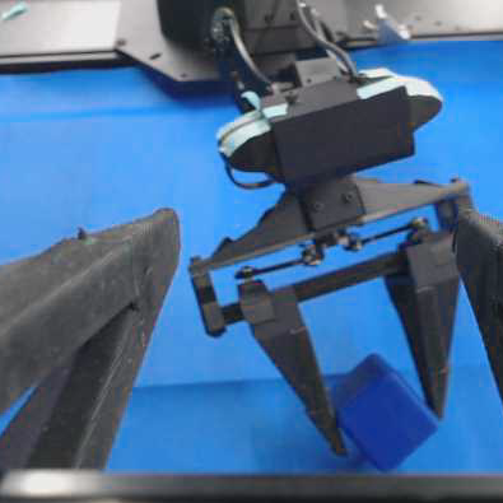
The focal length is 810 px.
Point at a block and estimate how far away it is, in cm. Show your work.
Position in the image: (386, 411)
Endpoints: (346, 375), (414, 449)
Apparent span = √((414 - 346)² + (449 - 375)²) = 100 px
Physical span ≈ 5.0 cm
Distance from the camera = focal length · physical span / apparent span = 810 · 5.0 / 100 = 40.5 cm
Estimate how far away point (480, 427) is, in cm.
45.4
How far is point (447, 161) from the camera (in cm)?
61.4
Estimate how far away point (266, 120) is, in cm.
34.1
